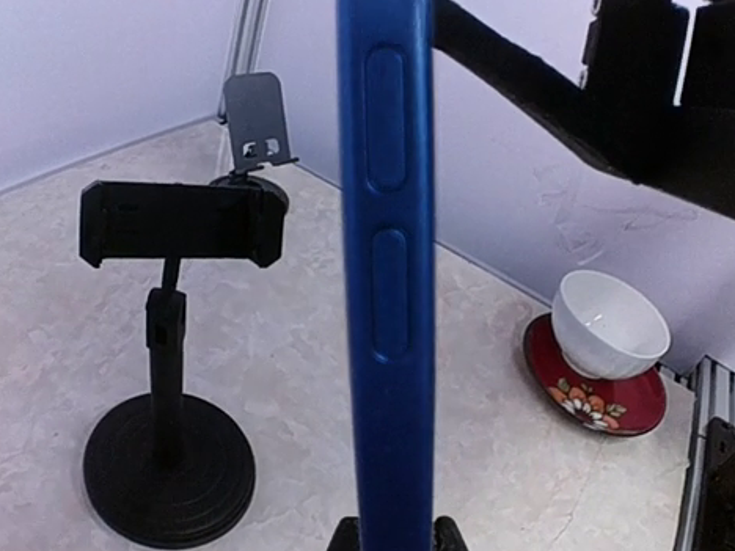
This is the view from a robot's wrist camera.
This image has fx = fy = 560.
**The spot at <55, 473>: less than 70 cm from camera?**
Yes.

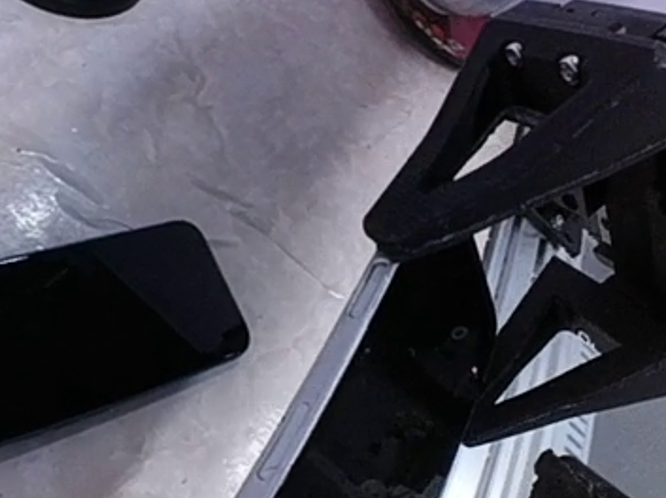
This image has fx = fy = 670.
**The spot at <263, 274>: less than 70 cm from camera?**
Yes.

